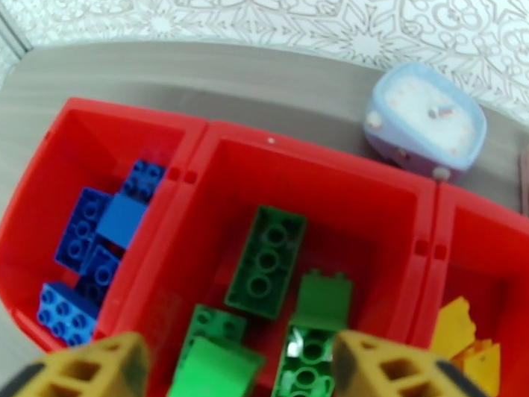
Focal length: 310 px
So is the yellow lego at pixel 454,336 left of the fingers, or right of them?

right

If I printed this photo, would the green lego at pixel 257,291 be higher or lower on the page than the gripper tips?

higher

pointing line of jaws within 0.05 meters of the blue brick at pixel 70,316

no

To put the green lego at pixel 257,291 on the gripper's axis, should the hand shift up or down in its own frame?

down

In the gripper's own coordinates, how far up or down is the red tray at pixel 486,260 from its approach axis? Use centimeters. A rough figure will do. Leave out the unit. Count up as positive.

-2

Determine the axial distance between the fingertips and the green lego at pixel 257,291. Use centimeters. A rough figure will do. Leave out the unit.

7

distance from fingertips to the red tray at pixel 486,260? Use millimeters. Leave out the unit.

167

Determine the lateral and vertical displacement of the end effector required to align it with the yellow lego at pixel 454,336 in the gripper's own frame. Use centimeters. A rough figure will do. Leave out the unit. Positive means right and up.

12, -5

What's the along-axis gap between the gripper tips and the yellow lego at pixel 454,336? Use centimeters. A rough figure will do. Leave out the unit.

2

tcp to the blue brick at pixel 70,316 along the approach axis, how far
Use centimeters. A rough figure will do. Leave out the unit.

5

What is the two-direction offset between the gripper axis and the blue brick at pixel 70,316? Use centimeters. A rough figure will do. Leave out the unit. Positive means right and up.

-11, -6

